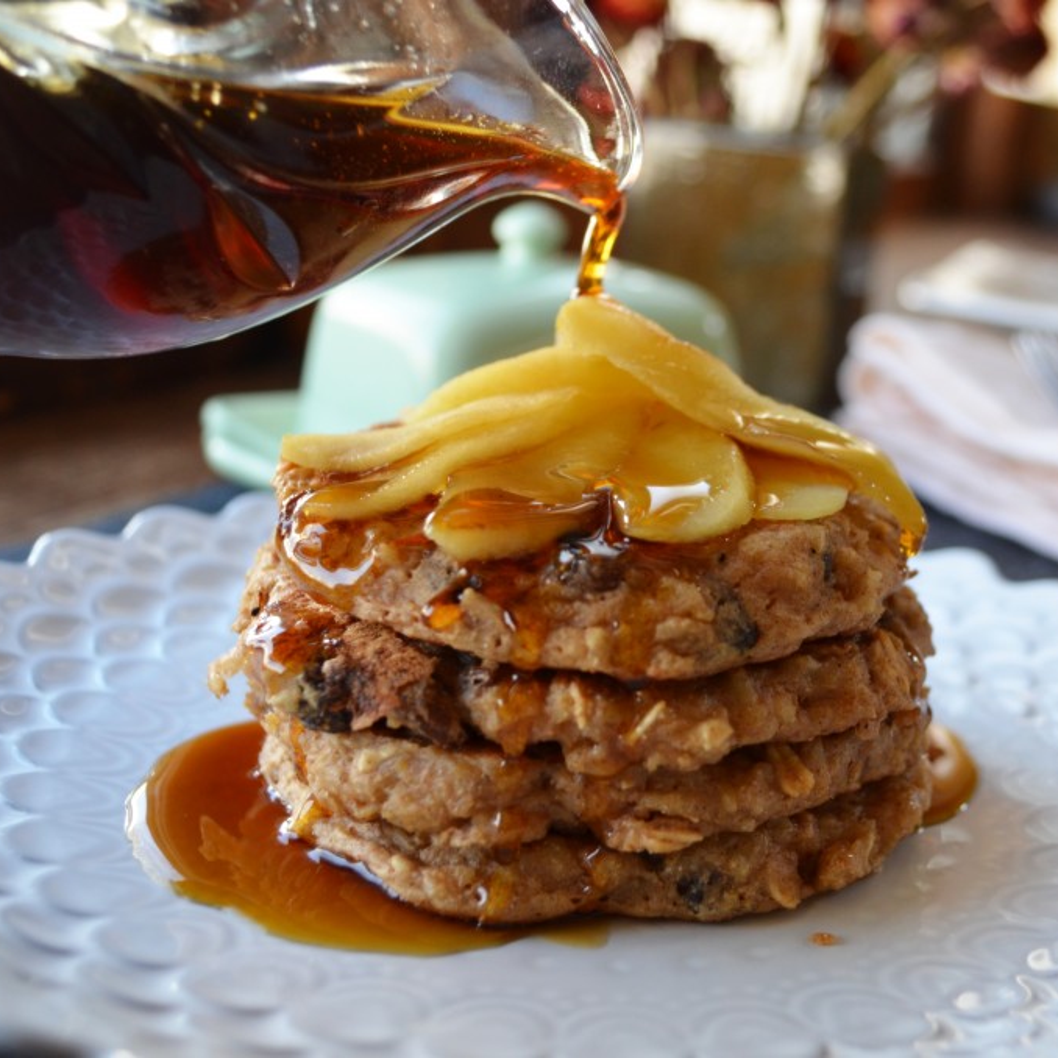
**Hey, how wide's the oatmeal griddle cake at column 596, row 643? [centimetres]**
10.3 centimetres

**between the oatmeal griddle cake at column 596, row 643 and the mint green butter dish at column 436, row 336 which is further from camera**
The mint green butter dish is the more distant one.

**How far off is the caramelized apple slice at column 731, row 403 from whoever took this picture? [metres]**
I'd say 0.378 metres.

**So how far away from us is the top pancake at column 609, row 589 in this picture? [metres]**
That's 0.351 metres.

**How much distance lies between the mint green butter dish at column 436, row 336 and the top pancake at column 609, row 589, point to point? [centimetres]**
Just about 20.3 centimetres.

